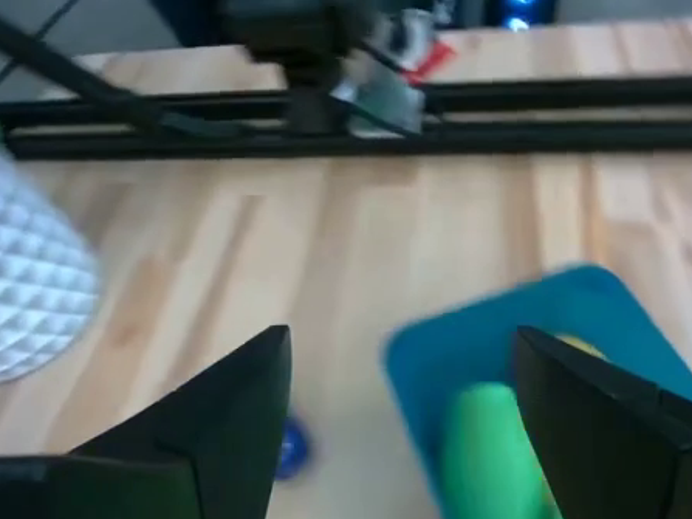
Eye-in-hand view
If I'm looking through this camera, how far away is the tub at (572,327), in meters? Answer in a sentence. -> The tub at (572,327) sits 0.286 meters from the camera.
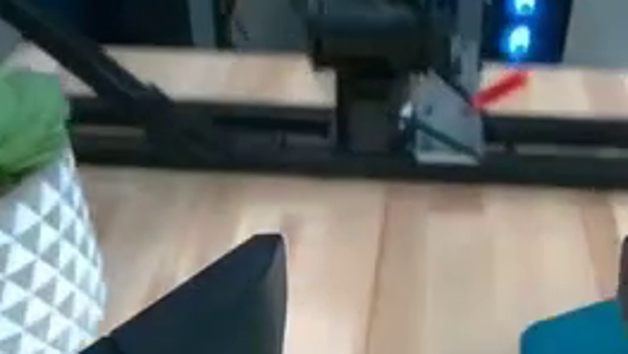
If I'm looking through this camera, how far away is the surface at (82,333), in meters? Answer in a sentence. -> The surface at (82,333) sits 0.450 meters from the camera.
